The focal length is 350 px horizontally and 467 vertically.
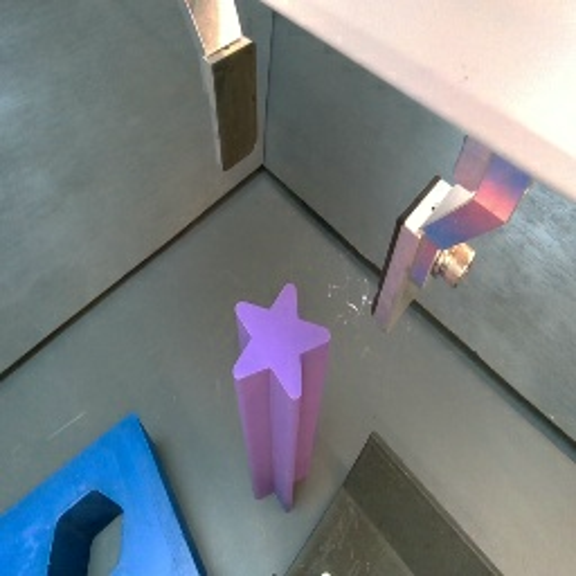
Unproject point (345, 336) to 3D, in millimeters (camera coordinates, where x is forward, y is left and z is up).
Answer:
(327, -59, -32)

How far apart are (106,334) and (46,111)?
15.7 cm

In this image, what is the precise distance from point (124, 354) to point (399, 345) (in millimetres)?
250

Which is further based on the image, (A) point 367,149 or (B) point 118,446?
(A) point 367,149

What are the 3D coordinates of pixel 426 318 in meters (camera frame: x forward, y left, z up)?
(0.337, -0.139, -0.020)

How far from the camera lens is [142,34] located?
1.140 ft

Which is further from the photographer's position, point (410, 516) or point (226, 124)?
point (410, 516)

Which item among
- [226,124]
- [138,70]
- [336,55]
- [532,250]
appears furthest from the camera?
[336,55]

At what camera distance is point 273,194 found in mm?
415

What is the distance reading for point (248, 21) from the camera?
1.340ft

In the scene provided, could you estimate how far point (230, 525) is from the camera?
253 mm

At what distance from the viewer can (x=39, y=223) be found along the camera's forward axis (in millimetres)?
309

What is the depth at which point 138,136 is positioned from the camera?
350 millimetres

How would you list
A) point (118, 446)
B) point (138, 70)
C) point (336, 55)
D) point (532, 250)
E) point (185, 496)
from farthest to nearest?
point (336, 55), point (138, 70), point (532, 250), point (185, 496), point (118, 446)

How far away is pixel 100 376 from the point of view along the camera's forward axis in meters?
0.306

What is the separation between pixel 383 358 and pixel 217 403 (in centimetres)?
14.9

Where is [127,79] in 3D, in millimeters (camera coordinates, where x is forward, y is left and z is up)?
(342, 151, 155)

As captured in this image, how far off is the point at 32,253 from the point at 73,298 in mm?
43

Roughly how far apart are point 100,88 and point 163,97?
5.9 centimetres

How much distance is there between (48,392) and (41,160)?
0.152 m

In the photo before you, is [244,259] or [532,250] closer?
[532,250]

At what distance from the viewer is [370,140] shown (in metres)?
0.358

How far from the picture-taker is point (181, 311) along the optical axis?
1.111 feet
